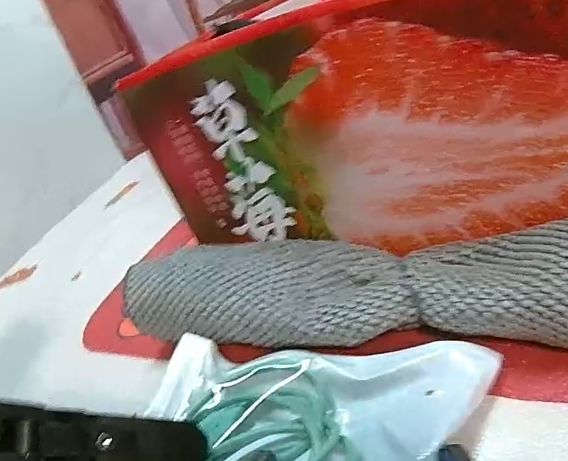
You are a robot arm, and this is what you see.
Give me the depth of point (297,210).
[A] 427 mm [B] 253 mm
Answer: [B] 253 mm
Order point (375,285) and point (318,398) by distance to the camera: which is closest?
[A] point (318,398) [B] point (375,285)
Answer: [A] point (318,398)
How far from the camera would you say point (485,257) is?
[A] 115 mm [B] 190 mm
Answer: [B] 190 mm
